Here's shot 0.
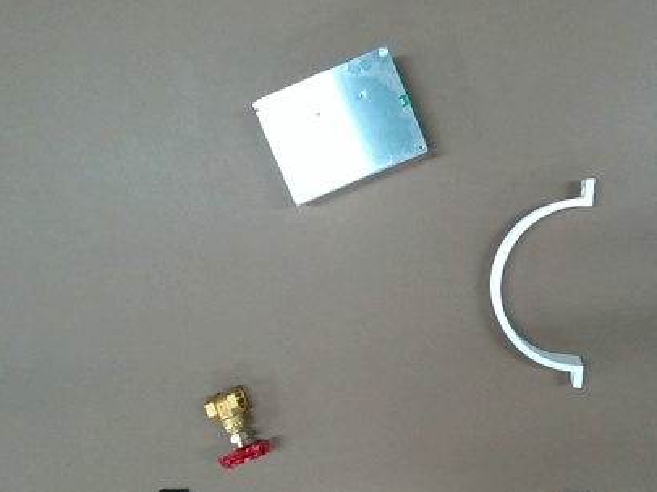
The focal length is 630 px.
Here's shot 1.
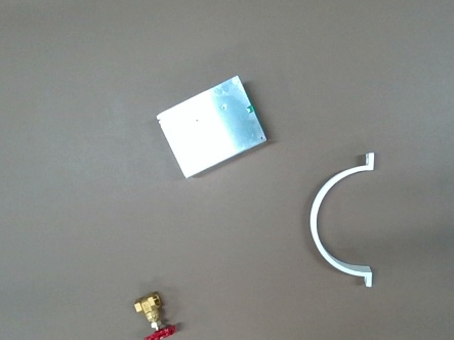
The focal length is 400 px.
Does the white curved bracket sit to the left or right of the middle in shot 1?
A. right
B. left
A. right
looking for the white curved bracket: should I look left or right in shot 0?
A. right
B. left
A. right
